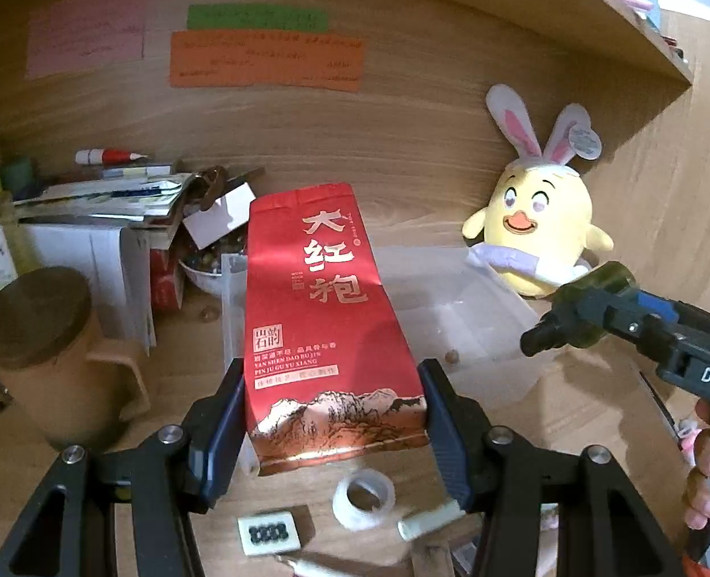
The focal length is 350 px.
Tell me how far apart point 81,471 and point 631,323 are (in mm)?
213

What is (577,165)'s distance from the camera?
16.22 inches

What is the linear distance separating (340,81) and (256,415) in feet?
1.16

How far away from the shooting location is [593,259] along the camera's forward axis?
1.346 feet

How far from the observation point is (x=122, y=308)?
8.76 inches

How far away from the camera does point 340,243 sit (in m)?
0.15

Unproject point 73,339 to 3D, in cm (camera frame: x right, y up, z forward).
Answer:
(-15.5, -3.0, 14.6)

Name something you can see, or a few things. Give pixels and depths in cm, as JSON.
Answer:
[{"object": "red pouch", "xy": [326, 321], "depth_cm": 12.2}, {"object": "crowded desk", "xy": [594, 412], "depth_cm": 28.5}, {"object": "mug", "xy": [47, 360], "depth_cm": 13.0}]

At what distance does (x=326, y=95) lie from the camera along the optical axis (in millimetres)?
338

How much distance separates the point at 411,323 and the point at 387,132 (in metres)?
0.22

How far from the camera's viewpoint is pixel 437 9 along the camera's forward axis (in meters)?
0.30

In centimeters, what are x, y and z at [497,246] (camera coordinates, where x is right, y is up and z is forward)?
(17.4, 5.0, 40.0)

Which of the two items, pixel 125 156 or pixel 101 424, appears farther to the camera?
pixel 125 156

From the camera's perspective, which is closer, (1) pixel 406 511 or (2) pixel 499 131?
(1) pixel 406 511

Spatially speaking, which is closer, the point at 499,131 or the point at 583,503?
the point at 583,503

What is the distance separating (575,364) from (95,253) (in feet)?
1.56

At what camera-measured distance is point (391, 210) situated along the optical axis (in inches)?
17.75

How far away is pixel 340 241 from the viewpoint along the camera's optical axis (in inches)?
5.88
